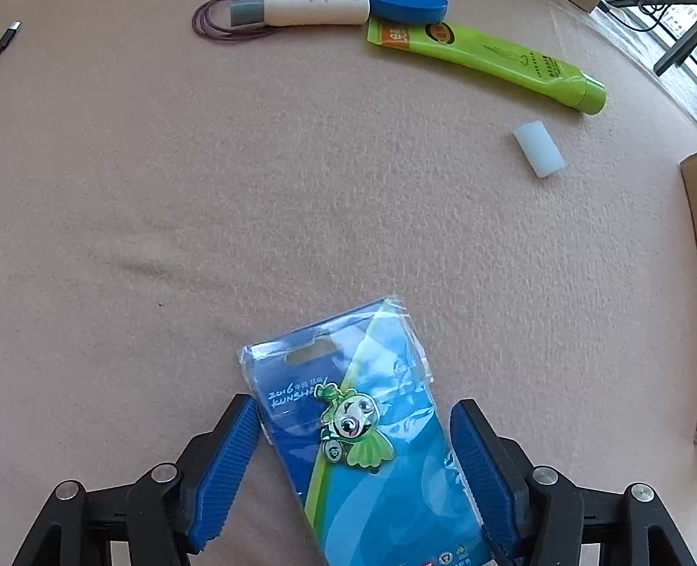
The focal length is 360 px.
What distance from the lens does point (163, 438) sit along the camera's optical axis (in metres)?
0.146

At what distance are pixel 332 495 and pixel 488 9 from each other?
1.327ft

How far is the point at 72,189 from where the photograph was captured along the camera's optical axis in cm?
15.9

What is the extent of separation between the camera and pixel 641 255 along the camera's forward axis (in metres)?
0.230

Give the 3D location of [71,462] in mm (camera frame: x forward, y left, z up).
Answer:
(131, 148, -92)

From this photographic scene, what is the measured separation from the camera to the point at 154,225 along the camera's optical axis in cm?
16.5

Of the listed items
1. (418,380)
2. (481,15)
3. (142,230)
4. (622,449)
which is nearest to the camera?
(418,380)

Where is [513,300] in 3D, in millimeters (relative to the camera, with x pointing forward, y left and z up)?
(194, -96, -9)

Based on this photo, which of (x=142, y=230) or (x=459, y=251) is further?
(x=459, y=251)

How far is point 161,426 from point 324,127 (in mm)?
181

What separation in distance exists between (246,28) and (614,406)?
0.376 m

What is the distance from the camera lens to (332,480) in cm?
11.0

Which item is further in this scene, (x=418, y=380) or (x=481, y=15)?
(x=481, y=15)

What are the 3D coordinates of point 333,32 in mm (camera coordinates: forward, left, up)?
(212, 11, 180)

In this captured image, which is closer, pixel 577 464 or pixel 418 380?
pixel 418 380

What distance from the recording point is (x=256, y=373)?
0.122 metres

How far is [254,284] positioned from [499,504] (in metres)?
0.140

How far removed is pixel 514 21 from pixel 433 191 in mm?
252

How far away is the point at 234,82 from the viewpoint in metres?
0.190

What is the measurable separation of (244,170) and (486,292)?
147mm

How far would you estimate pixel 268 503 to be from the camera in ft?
0.485

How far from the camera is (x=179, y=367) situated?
15.4 centimetres

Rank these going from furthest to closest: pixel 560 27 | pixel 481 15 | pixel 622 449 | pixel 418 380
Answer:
pixel 560 27, pixel 481 15, pixel 622 449, pixel 418 380
